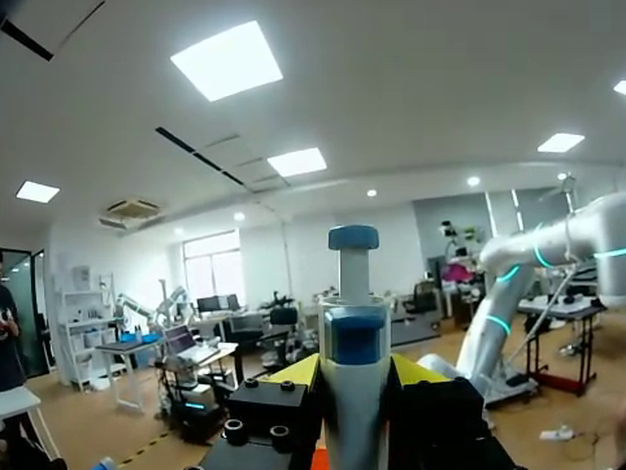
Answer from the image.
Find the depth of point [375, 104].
around 7.3 feet
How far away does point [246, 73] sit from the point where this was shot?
around 5.2 feet
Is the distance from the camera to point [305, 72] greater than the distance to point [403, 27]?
yes
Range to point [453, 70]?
around 5.5 feet
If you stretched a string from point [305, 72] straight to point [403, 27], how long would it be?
around 2.5 feet
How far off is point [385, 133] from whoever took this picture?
around 9.1 feet
